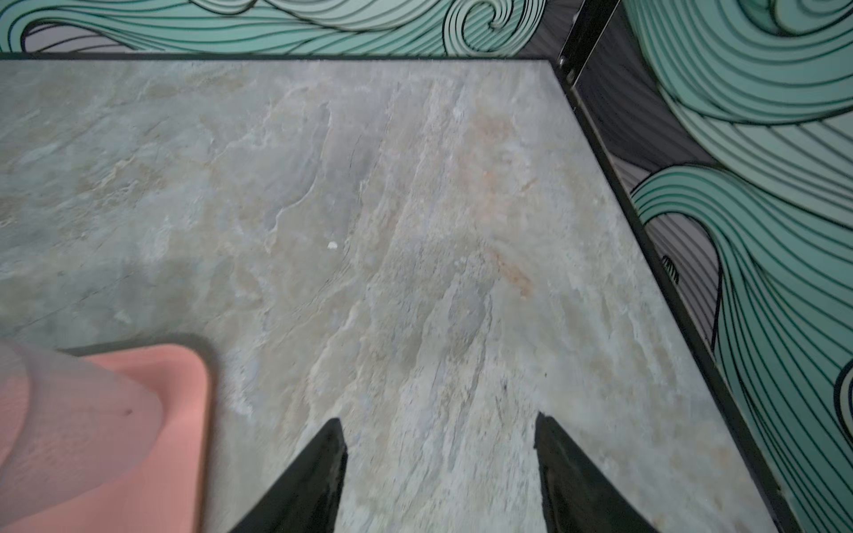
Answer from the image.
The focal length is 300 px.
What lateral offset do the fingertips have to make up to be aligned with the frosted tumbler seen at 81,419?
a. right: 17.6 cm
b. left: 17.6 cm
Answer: b.
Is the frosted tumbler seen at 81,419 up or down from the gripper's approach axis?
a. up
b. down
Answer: b.
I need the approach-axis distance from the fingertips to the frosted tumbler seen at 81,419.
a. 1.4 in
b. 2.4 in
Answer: a.
